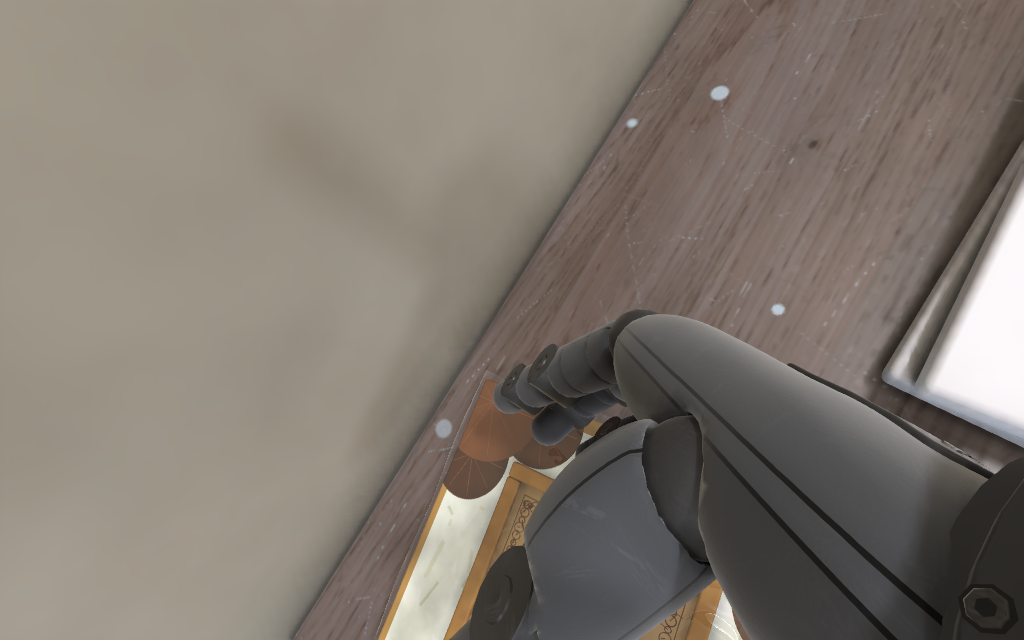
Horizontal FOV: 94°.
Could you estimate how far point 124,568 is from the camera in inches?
7.38

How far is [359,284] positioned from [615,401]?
122 mm

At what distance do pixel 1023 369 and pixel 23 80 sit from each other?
0.326 meters

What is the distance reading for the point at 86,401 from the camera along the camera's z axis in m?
0.151

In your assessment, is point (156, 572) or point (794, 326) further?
point (794, 326)

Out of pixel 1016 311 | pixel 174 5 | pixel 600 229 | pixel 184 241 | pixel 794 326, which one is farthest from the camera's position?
pixel 600 229

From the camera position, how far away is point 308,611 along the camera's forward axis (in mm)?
303

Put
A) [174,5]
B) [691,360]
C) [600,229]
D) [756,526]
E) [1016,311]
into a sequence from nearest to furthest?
1. [756,526]
2. [691,360]
3. [174,5]
4. [1016,311]
5. [600,229]

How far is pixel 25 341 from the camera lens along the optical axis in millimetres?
132

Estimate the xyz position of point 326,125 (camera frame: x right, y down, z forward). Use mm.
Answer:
(-66, -69, 172)

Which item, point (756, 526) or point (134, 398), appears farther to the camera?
point (134, 398)

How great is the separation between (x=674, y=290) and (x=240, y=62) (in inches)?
8.98

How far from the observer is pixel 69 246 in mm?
131

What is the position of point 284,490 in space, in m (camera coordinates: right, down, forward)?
(-0.112, 0.084, 0.238)

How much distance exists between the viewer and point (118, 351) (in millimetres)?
152

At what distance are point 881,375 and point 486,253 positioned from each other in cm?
20.8

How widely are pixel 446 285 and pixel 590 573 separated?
0.200m

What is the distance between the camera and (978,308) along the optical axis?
0.197 metres

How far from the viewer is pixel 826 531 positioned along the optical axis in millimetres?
55

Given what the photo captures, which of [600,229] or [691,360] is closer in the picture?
[691,360]

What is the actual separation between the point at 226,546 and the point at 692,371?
0.765 ft

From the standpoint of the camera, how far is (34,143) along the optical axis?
11.7cm

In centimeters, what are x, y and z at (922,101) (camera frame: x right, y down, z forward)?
(22.1, -11.8, 26.0)
